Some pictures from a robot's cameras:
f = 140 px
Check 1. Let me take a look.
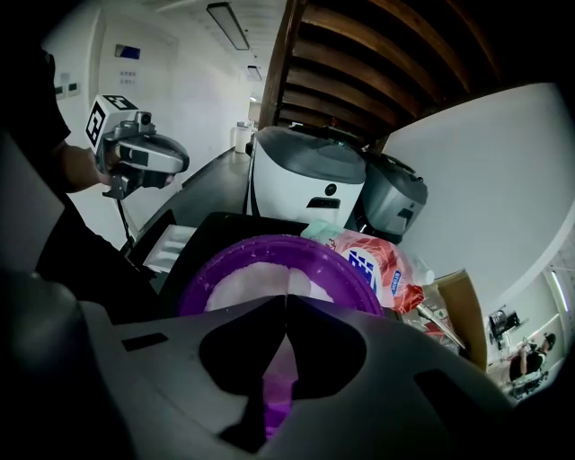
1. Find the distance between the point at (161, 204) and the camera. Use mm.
~1425 millimetres
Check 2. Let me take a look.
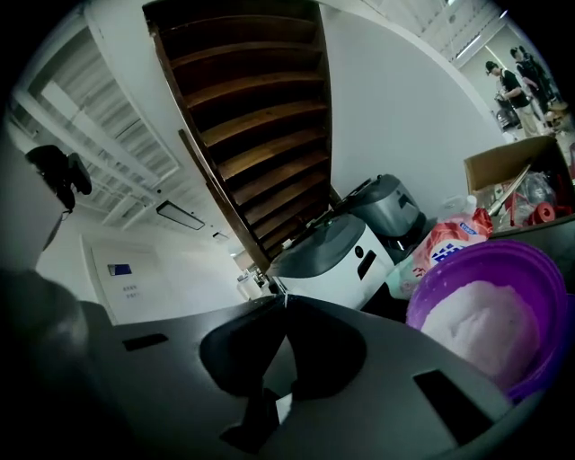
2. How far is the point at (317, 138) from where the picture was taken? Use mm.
~1215 millimetres
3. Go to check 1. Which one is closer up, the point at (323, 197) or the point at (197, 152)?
The point at (323, 197)
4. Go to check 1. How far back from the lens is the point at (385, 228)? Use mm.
~828 millimetres
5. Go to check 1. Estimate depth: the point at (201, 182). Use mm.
~2072 millimetres
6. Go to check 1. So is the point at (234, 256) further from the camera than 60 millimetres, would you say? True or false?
True
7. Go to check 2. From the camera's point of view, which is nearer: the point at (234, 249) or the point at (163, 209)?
The point at (163, 209)
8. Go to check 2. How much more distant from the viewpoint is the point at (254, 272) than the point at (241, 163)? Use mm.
~4152 millimetres
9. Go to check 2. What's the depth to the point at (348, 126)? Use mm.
~1039 millimetres
